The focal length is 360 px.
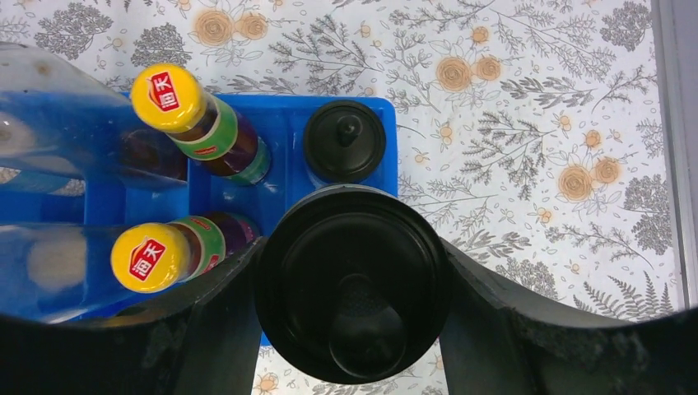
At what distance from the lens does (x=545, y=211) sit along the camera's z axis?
0.389 metres

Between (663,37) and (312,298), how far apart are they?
533 millimetres

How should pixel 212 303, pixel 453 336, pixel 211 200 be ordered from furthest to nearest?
1. pixel 211 200
2. pixel 453 336
3. pixel 212 303

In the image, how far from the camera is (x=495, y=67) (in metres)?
0.395

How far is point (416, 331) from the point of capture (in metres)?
0.110

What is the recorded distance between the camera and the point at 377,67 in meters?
0.384

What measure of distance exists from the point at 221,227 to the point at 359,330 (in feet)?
0.550

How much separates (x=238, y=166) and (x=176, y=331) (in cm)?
21.2

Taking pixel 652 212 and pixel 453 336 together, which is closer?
pixel 453 336

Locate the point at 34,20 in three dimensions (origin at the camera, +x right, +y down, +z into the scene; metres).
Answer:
(-0.322, -0.184, 0.358)

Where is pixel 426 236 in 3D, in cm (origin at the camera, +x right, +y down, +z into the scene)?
(2.3, 1.1, 11.2)

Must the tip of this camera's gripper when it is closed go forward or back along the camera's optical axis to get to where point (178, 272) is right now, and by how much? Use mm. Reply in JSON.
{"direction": "forward", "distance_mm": 24}

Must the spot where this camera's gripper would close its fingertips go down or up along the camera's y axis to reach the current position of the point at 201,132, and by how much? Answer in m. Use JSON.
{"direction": "up", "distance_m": 0.057}

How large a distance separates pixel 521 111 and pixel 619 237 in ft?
0.586

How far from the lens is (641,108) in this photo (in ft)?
1.331

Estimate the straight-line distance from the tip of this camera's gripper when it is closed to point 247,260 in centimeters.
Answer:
4.8

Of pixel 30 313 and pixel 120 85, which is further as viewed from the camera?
pixel 120 85

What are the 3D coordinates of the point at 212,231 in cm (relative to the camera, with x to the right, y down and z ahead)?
(-8.7, 1.9, 22.1)

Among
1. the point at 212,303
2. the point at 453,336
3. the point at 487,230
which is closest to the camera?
the point at 212,303

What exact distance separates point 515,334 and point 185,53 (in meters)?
0.406

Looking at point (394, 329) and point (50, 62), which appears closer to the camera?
point (394, 329)

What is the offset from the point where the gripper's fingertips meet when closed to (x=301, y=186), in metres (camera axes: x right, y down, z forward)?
(-0.051, -0.034, 0.215)

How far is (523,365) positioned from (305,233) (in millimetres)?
68

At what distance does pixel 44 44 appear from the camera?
35.7cm

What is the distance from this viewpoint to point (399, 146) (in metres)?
0.380

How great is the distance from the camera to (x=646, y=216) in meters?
0.398

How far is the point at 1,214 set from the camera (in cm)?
31.8
